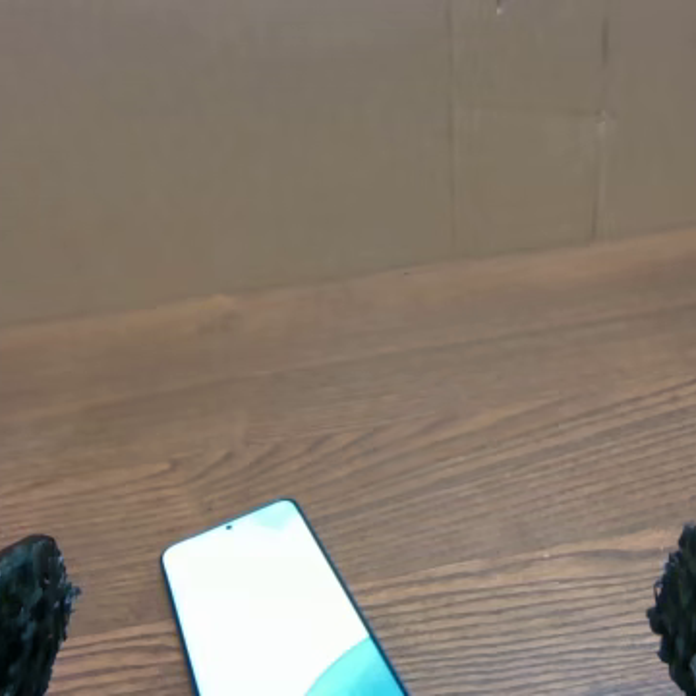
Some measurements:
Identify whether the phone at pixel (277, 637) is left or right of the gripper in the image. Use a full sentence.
Compared with the jaws, the phone at pixel (277, 637) is off to the left.
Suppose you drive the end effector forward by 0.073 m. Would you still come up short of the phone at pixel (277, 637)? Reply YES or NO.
YES
